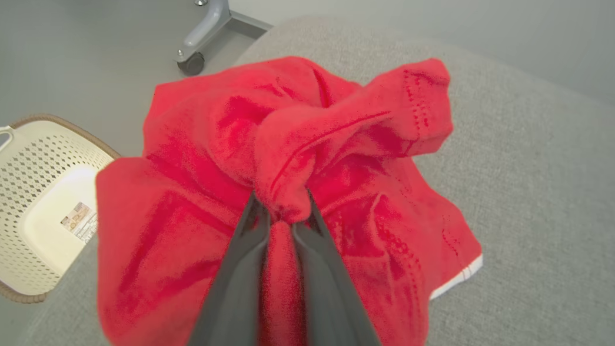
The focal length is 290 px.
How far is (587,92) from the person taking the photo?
51.1cm

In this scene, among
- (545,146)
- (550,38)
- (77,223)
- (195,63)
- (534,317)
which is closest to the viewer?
(534,317)

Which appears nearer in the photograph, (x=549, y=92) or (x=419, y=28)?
(x=549, y=92)

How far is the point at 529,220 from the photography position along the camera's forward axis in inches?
7.69

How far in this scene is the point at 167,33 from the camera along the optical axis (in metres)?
0.833

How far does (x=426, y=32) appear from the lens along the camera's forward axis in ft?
1.839

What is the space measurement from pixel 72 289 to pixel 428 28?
25.31 inches

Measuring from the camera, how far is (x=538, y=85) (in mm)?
273

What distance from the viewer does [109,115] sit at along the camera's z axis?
0.696 meters

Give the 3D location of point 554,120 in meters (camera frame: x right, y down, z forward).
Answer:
(0.207, -0.044, 0.247)

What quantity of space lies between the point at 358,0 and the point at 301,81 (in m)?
0.503

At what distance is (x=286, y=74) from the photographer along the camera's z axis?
17.8 cm

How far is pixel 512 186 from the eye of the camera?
0.208m

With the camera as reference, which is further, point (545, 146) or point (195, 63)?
point (195, 63)

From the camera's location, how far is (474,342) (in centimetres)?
16.0

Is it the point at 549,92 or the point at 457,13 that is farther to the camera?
the point at 457,13

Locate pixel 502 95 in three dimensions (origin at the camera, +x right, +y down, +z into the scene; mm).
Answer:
(172, -68, 260)

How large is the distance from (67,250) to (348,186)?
2.049ft

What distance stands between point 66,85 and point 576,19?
1119 mm

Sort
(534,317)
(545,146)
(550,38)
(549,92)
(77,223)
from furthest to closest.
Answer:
1. (77,223)
2. (550,38)
3. (549,92)
4. (545,146)
5. (534,317)

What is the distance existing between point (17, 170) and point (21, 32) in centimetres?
66.8

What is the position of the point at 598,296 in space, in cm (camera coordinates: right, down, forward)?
(17.5, 7.4, 17.4)

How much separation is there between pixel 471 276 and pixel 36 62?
1.149 meters
